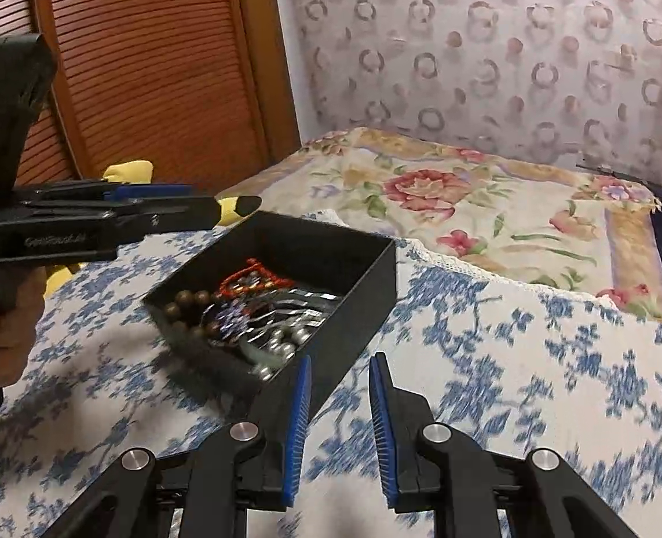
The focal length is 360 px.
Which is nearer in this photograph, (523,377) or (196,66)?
(523,377)

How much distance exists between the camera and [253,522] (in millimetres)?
147

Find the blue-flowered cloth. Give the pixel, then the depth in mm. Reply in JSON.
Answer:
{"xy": [545, 378], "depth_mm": 187}

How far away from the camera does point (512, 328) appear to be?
8.83 inches

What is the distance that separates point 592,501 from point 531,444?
0.132 metres

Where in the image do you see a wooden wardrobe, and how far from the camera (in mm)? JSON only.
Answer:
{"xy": [139, 30], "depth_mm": 740}

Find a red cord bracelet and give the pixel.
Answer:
(249, 277)

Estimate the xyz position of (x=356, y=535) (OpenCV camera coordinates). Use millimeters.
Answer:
(11, 129, 137)

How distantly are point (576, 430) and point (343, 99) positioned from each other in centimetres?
221.8

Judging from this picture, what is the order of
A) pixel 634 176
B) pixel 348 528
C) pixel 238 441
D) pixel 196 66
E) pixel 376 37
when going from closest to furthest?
1. pixel 238 441
2. pixel 348 528
3. pixel 196 66
4. pixel 634 176
5. pixel 376 37

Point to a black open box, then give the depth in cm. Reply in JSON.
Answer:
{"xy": [342, 256], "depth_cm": 25.9}

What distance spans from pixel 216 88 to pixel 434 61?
4.001 feet

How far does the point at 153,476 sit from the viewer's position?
6.2 cm

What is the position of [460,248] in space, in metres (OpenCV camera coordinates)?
(0.292, -0.048, 0.768)

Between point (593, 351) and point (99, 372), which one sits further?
point (99, 372)

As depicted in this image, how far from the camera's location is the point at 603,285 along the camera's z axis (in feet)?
1.943

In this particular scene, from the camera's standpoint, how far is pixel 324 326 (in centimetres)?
17.9

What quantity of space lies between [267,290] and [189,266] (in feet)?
0.205

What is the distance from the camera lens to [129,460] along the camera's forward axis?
2.45 inches

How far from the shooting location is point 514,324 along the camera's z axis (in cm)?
22.7

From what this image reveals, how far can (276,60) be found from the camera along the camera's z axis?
1.856 m
